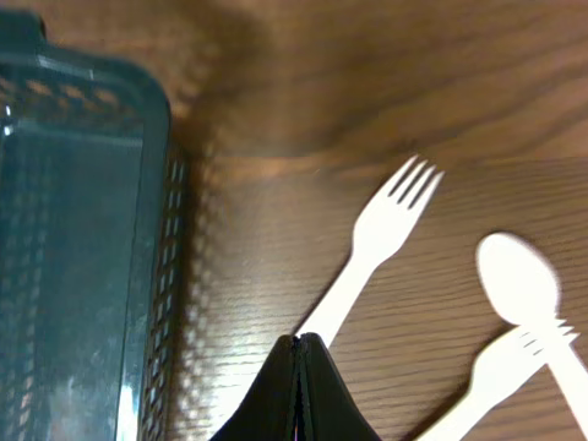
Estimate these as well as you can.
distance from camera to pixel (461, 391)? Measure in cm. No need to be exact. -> 21 centimetres
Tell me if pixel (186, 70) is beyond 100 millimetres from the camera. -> yes
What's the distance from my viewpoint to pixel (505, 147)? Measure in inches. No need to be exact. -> 8 inches
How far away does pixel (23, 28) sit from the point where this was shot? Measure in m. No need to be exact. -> 0.12 metres
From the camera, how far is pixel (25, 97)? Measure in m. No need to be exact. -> 0.16 metres
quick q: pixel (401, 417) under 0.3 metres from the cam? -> yes
